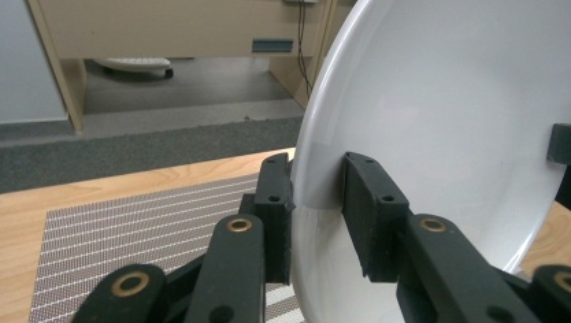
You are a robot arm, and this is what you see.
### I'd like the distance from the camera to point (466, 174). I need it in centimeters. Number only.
17.2

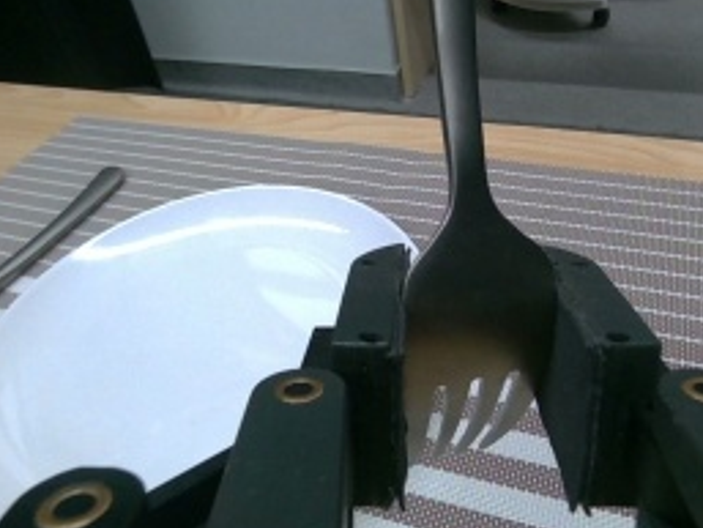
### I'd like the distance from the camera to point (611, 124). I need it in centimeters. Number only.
133.3

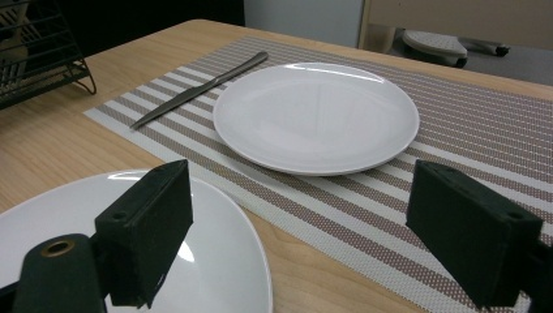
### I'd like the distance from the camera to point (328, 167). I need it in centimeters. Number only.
22.3

